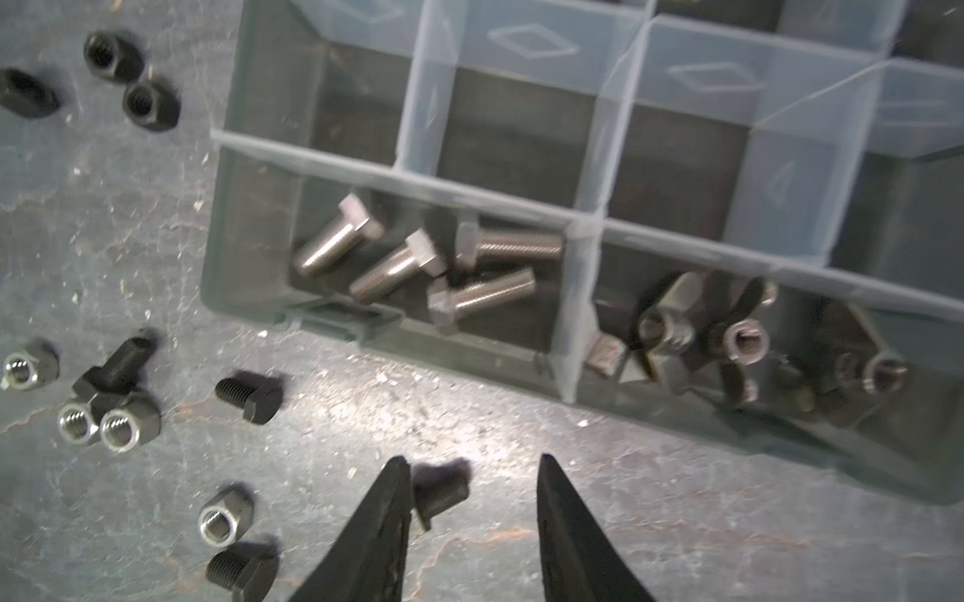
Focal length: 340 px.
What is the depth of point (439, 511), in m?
0.173
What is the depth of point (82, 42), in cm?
18.9
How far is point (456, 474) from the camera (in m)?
0.184
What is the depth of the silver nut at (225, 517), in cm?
18.4
